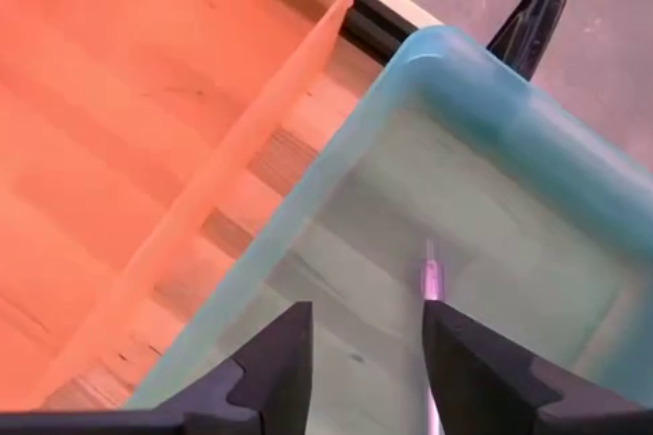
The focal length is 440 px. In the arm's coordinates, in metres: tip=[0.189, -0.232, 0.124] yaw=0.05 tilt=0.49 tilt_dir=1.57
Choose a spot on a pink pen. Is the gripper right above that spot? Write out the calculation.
Pink pen: at (433, 270)
Going straight down, the gripper lands at: (345, 310)
Offset right in the picture ≈ 0.048 m
Offset up in the picture ≈ 0.022 m
Picture right, in the arm's axes = (cos(yaw), sin(yaw)) = (cos(0.05), sin(0.05)) = (0.999, 0.050)
Picture up, in the arm's axes = (-sin(yaw), cos(yaw)) = (-0.050, 0.999)
Move = offset right * picture right + offset up * picture up = 0.048 * (0.999, 0.050) + 0.022 * (-0.050, 0.999) = (0.047, 0.024) m
New position = tip + move = (0.189, -0.232) + (0.047, 0.024) = (0.236, -0.208) m
Distance to move = sqrt(0.047^2 + 0.024^2) = 0.053 m
Lined up (within 0.02 m)? 0.053 >= 0.02, so no
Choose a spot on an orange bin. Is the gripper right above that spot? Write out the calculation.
Orange bin: at (87, 112)
Going straight down, the gripper lands at: (345, 310)
Offset right in the picture ≈ -0.147 m
Offset up in the picture ≈ 0.110 m
Picture right, in the arm's axes = (cos(yaw), sin(yaw)) = (cos(0.05), sin(0.05)) = (0.999, 0.050)
Picture up, in the arm's axes = (-sin(yaw), cos(yaw)) = (-0.050, 0.999)
Move = offset right * picture right + offset up * picture up = -0.147 * (0.999, 0.050) + 0.110 * (-0.050, 0.999) = (-0.152, 0.103) m
New position = tip + move = (0.189, -0.232) + (-0.152, 0.103) = (0.037, -0.129) m
Distance to move = sqrt((-0.152)^2 + 0.103^2) = 0.184 m
Lined up (within 0.02 m)? 0.184 >= 0.02, so no
